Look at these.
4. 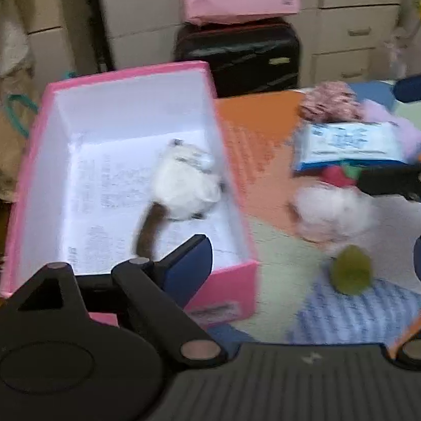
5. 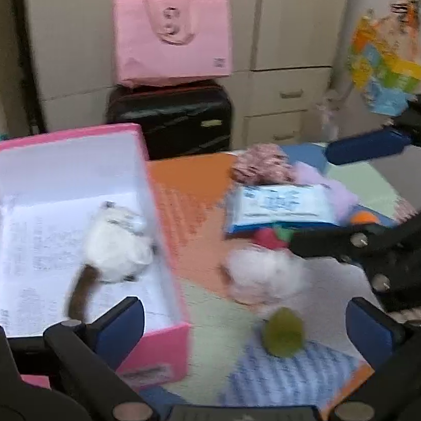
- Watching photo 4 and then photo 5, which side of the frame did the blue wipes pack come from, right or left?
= right
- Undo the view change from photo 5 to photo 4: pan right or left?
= right
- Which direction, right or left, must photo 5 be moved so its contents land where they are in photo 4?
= right
